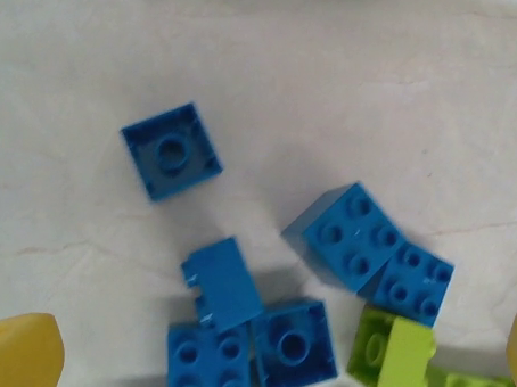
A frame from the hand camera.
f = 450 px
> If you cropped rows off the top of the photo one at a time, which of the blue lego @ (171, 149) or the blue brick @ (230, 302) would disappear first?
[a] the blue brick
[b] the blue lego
b
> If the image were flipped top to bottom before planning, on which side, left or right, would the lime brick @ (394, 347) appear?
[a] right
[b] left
a
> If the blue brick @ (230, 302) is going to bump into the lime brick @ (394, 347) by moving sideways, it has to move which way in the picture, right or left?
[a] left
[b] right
b
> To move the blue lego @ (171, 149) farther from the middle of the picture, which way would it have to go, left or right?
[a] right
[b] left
b
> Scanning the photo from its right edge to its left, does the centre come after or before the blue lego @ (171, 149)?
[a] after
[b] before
b
